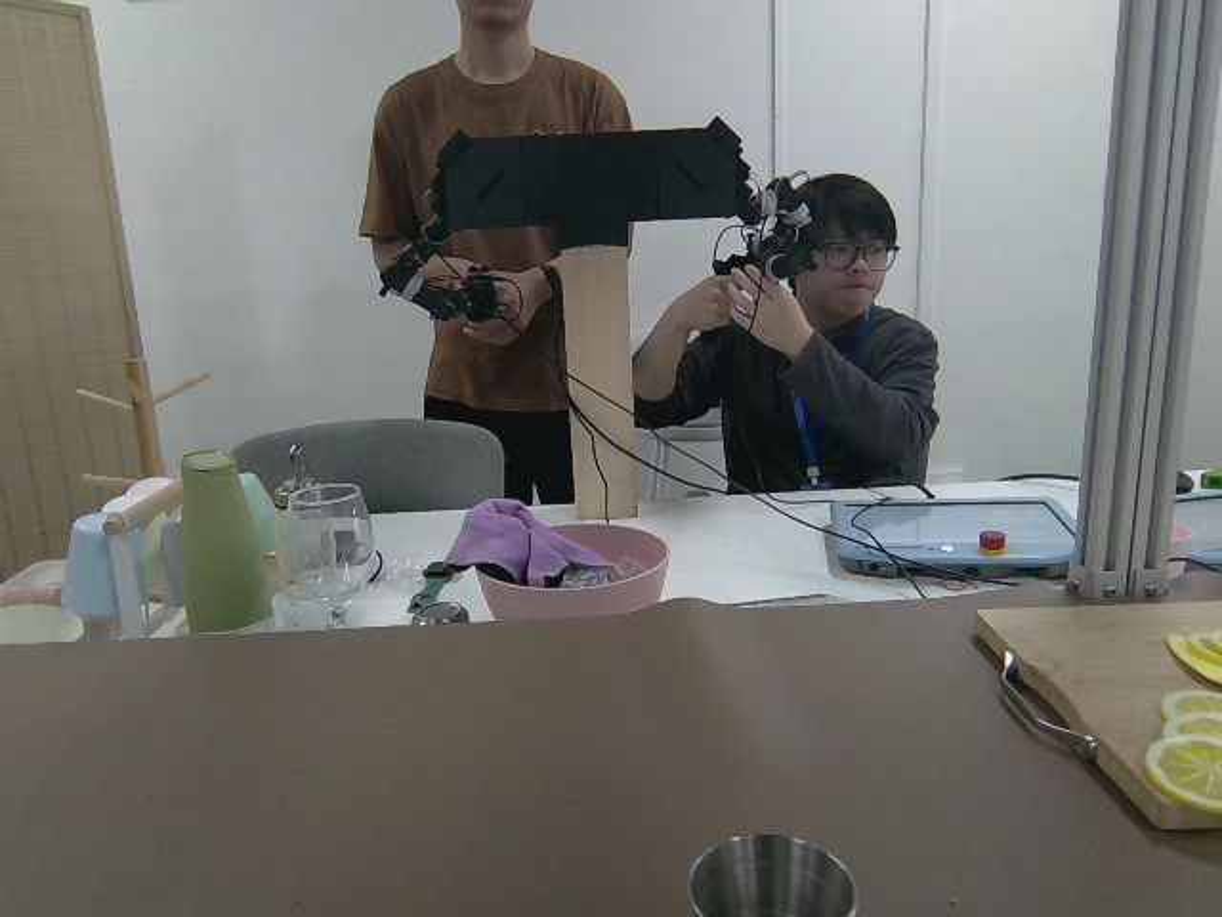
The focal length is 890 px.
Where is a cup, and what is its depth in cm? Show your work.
Pixel: (757, 874)
Opposite edges: (690, 875), (850, 875)
Apparent size = 850 − 690 = 160 px
Physical size ≈ 7.0 cm
Depth = focal length × physical size ÷ apparent size = 890 × 7.0 ÷ 160 = 38.9 cm
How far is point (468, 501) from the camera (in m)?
1.440
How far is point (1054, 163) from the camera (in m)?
2.486
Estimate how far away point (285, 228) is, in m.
2.447
